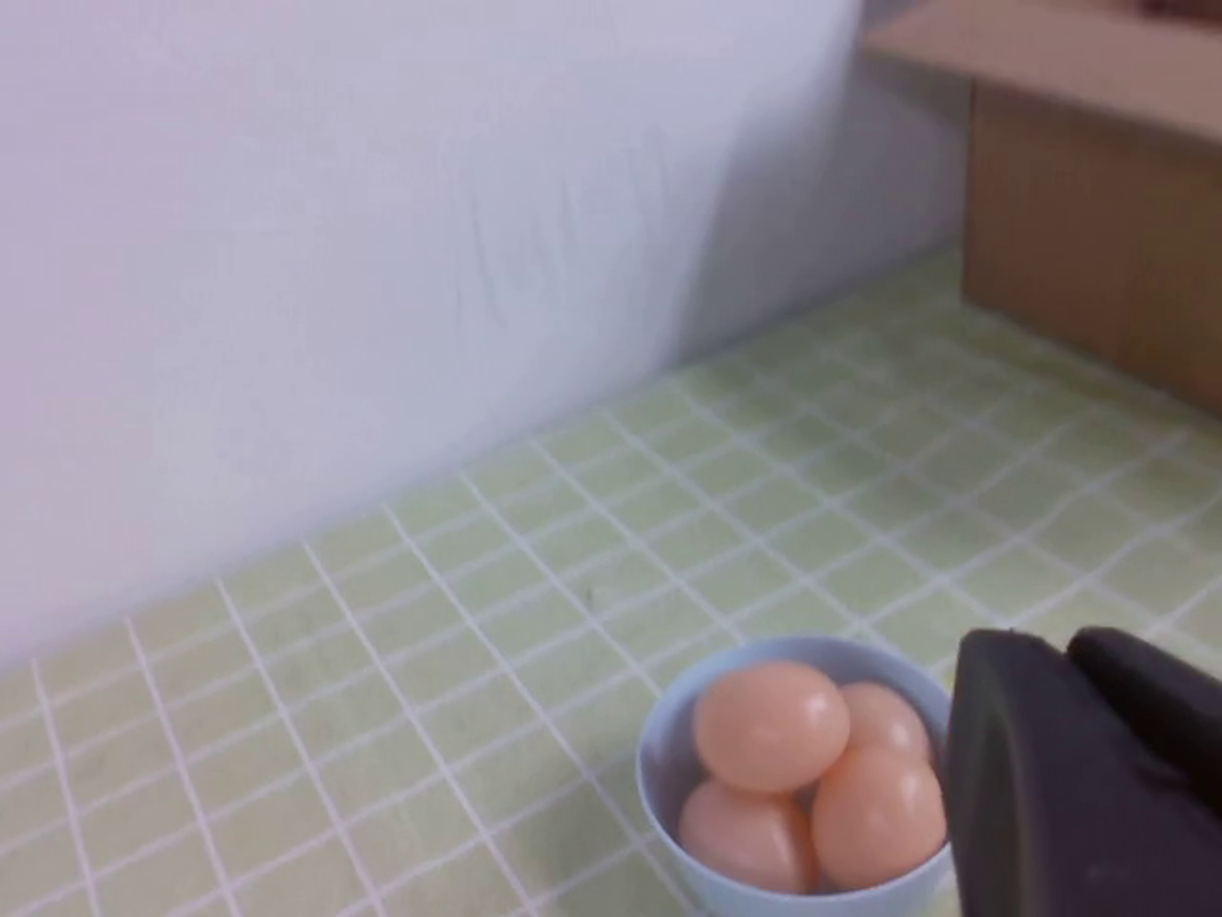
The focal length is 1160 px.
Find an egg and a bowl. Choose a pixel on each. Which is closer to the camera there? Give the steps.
Egg: pixel (770, 725), depth ≈ 38.8 cm
Bowl: pixel (669, 768), depth ≈ 43.8 cm
Comparison: 38.8 < 43.8
Closer to the camera: egg
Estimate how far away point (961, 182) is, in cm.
82.7
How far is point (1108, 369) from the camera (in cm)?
68.6
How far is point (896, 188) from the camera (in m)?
0.80
